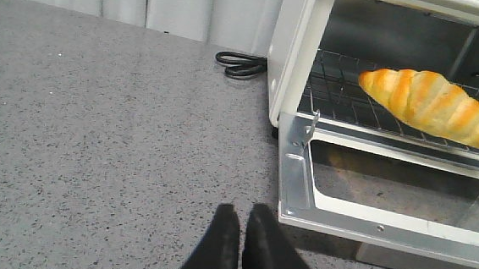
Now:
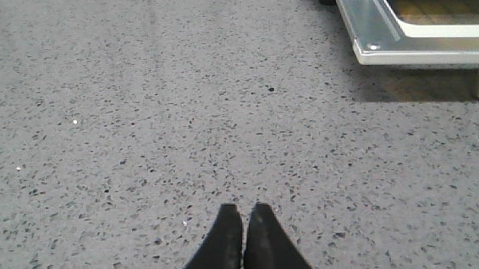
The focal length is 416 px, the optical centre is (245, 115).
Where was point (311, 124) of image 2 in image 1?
hidden
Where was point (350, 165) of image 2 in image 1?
out of view
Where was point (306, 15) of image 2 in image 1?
[258, 146]
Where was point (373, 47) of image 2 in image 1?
[289, 212]
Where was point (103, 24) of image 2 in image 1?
[98, 116]
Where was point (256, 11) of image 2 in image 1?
[222, 132]
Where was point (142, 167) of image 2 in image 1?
out of view
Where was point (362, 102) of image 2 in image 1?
hidden
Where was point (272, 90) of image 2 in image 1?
hidden
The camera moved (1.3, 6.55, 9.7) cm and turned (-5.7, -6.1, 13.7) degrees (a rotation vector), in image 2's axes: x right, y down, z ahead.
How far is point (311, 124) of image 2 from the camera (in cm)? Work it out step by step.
Match in image 1: hidden, so can't triangulate
Depth ≈ 23.0 cm
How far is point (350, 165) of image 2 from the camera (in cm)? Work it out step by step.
Match in image 1: out of view, so can't triangulate
Depth ≈ 20.2 cm
